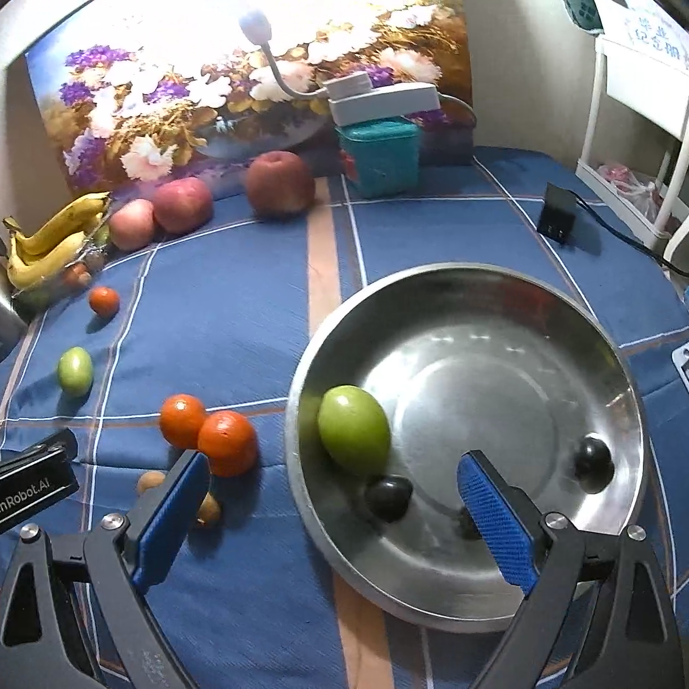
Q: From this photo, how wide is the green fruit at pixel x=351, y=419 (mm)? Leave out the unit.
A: 36
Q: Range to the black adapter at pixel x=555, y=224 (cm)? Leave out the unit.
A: 25.4
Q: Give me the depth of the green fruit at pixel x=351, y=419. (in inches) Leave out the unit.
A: 6.6
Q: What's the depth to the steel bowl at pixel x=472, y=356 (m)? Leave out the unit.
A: 0.216
